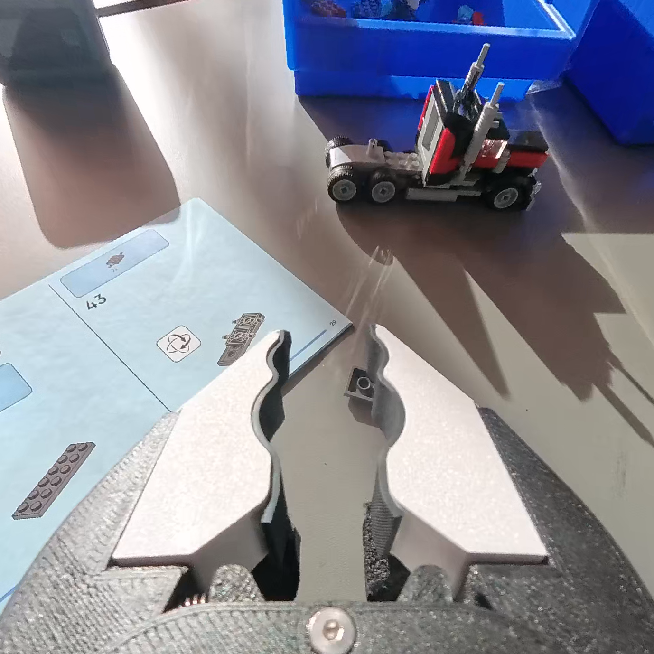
> What distance separates the blue bins at (x=417, y=57) from the camera? [millimetres] Digits only.
290
> farther from camera: the truck at (x=442, y=155) or the tabletop at (x=578, y=451)?
truck
> distance from camera to the booklet at (x=23, y=387)? [millimetres] Digits only.
165
